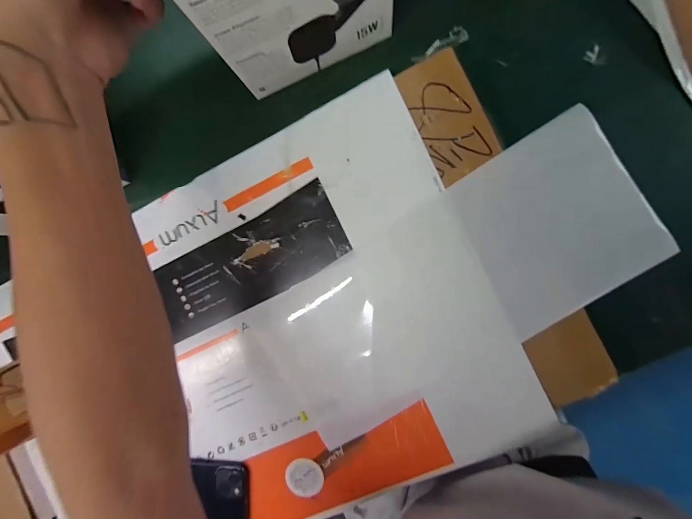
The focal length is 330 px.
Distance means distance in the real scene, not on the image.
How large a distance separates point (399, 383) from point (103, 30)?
14.18 inches

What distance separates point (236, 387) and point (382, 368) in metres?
0.156

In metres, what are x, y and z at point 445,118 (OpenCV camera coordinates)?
(0.095, -0.134, 0.316)

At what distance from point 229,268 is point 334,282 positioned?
0.111m

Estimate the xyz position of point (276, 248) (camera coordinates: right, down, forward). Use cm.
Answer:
(-7.2, -1.2, 34.3)

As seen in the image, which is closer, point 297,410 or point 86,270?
point 86,270

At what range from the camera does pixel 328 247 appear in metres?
0.337

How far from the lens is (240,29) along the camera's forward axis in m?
0.248

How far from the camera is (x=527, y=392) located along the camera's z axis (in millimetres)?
319

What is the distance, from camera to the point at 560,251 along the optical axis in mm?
308

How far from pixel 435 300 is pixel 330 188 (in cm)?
15.2

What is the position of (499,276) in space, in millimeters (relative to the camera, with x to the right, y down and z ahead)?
(146, 16, 318)

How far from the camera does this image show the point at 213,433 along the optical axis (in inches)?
14.07

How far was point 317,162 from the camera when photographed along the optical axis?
331 mm

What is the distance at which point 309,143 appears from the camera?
33.0 cm

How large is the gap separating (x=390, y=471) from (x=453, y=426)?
0.079 meters

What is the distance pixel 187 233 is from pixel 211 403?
0.182 meters

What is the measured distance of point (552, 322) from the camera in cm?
31.5

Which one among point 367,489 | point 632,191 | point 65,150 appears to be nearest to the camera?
point 65,150

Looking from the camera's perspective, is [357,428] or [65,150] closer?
[65,150]

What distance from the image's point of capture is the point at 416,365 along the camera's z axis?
1.082 feet

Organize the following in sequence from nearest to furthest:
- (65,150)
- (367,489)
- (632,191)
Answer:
(65,150) < (632,191) < (367,489)

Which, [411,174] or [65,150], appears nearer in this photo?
[65,150]
